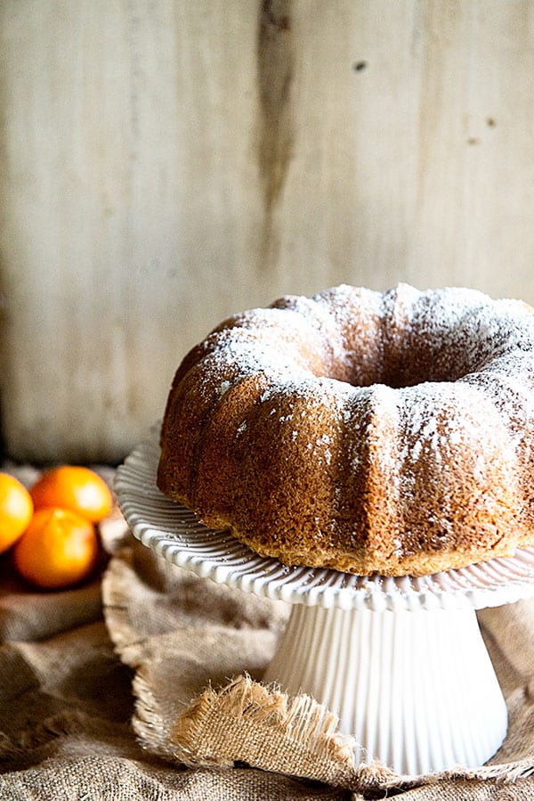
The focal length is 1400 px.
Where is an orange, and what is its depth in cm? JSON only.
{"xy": [56, 549], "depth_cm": 89.8}
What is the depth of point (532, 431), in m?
0.676
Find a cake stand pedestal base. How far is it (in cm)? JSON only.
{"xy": [398, 682], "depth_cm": 73.4}
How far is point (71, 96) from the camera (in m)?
0.976
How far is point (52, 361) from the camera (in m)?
1.061
